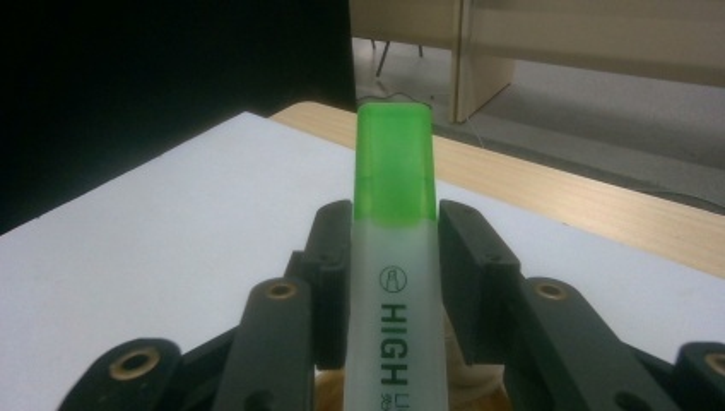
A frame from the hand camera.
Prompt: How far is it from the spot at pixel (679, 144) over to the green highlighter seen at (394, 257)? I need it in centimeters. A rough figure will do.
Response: That's roughly 196 cm.

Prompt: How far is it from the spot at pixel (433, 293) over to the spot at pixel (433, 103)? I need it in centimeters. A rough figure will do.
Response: That's roughly 193 cm.

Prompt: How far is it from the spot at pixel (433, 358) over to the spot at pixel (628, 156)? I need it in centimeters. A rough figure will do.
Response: That's roughly 179 cm.

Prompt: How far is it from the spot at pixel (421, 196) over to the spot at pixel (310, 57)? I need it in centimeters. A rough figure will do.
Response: That's roughly 111 cm.

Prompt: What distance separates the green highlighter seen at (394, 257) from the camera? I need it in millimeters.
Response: Depth: 84 mm.

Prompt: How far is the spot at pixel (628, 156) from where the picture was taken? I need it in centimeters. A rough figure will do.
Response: 149 cm.

